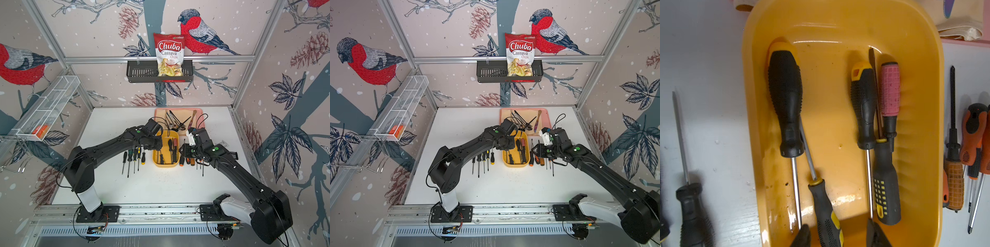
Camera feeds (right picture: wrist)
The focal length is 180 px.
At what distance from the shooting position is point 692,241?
15.3 cm

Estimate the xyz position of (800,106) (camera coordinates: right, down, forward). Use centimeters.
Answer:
(-2.1, -1.4, 16.3)

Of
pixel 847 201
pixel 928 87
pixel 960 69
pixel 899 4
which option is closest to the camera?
pixel 899 4

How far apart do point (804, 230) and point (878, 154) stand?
130 mm

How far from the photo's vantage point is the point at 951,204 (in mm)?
224

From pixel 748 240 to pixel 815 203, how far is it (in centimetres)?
7.8

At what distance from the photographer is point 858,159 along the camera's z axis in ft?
0.671

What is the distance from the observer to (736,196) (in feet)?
0.586

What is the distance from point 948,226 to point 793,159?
0.260 m

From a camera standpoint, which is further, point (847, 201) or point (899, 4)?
point (847, 201)

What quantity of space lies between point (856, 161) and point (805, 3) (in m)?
0.151

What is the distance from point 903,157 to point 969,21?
0.184 m

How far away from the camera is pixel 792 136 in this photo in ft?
0.534

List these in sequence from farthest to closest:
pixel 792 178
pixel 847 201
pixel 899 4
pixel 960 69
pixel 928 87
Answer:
pixel 960 69
pixel 847 201
pixel 792 178
pixel 928 87
pixel 899 4

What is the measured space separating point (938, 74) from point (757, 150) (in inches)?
6.25

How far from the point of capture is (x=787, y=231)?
0.603 ft

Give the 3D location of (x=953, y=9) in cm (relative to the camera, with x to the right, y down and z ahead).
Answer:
(16.5, -13.7, 21.8)

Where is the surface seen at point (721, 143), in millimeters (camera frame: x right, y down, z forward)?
(-95, 18, 173)

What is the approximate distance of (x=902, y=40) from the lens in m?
0.171

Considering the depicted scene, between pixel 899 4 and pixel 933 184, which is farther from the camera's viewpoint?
pixel 933 184

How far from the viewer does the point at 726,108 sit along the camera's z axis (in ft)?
0.566

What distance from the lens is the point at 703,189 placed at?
17.2cm
